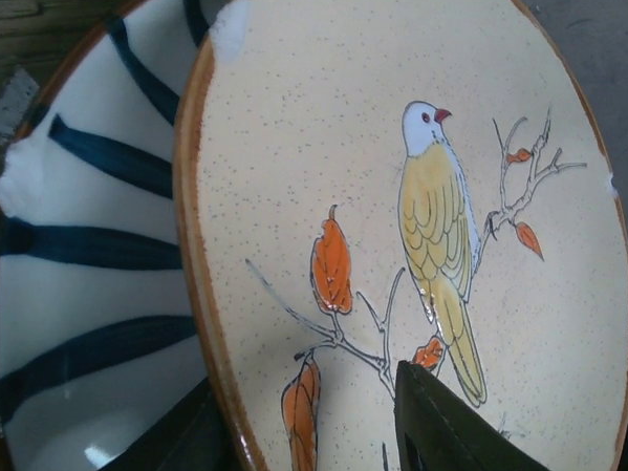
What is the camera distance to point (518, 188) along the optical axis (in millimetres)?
164

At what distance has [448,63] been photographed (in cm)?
13.8

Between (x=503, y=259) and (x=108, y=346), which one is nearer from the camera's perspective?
(x=108, y=346)

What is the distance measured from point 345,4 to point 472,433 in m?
0.10

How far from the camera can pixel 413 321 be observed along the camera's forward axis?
12.3cm

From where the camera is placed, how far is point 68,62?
8.5cm

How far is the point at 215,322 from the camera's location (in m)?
0.07

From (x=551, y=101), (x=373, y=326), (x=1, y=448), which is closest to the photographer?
(x=1, y=448)

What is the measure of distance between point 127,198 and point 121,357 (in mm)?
32

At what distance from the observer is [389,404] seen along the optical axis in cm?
11.1

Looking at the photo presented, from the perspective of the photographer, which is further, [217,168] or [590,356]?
[590,356]

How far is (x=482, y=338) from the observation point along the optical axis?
141 millimetres

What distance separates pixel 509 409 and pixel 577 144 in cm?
11.6

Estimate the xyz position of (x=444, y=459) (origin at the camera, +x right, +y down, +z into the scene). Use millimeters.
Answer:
(20, 35, 63)

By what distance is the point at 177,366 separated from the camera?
87 millimetres

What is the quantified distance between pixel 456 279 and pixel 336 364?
0.06 meters

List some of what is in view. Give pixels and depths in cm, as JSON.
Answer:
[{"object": "striped plate", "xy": [82, 249], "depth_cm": 8.0}]

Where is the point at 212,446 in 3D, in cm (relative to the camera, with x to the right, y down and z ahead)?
(-1.8, 3.7, 7.2)
